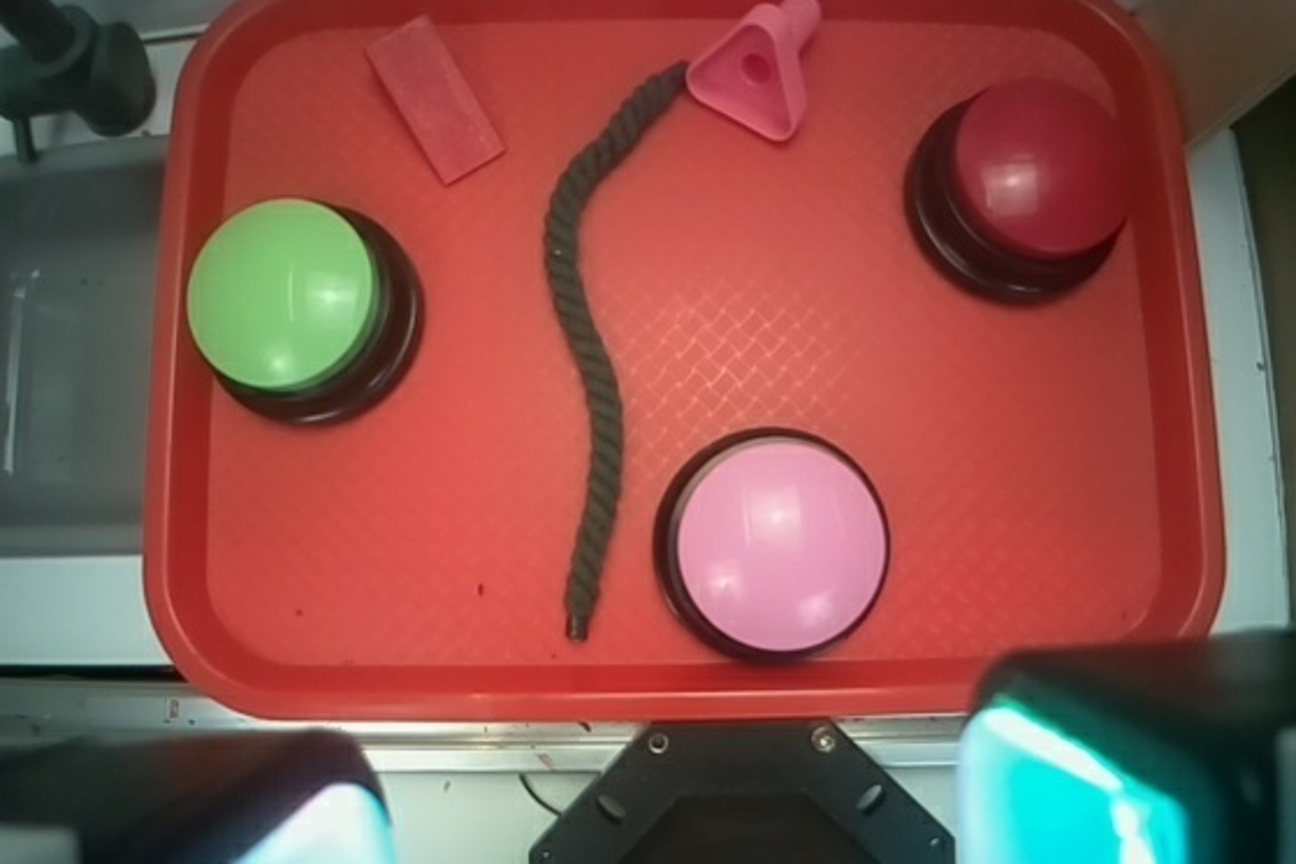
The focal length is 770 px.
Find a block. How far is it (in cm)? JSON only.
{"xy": [437, 100], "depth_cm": 30.2}
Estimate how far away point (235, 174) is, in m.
0.306
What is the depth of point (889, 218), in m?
0.308
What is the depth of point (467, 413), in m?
0.298
